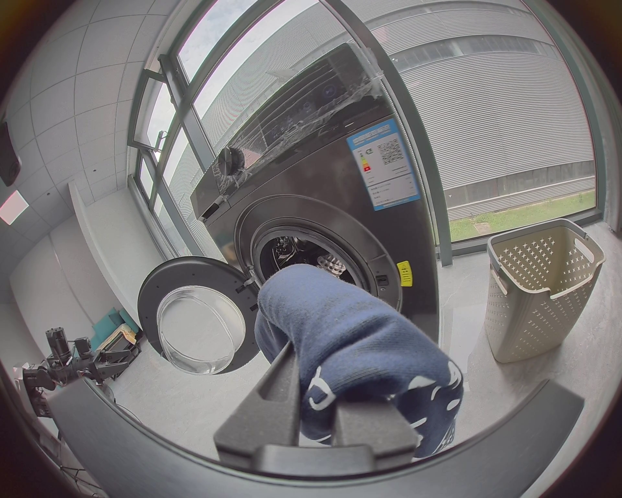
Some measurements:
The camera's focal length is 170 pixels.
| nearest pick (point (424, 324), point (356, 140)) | Point (356, 140) |
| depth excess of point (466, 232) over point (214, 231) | 0.287 m |
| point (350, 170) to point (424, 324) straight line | 0.337 m |
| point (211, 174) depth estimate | 0.359 m |
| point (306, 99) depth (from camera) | 0.186 m |
